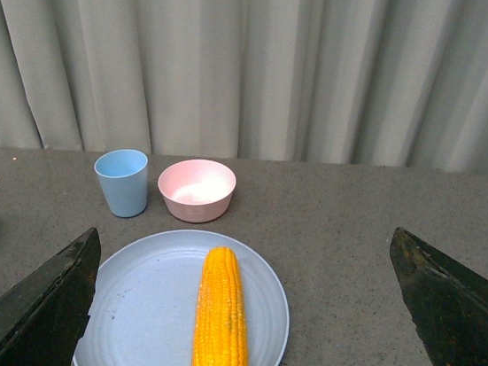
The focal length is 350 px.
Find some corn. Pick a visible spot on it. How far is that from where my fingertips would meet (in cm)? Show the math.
Where the fingertips would meet: at (237, 236), depth ≈ 10.0 cm
Corn: at (220, 312), depth ≈ 34.2 cm
Forward = object depth - fingertip depth = 34.2 - 10.0 = 24.2 cm
Right of the fingertips ≈ 0.3 cm
Down from the fingertips ≈ 12.8 cm
Total distance = sqrt(forward^2 + right^2 + down^2) = sqrt(24.2^2 + 0.3^2 + 12.8^2) = 27.4 cm
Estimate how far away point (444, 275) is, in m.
0.079
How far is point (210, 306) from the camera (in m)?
0.350
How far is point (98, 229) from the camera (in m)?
0.522
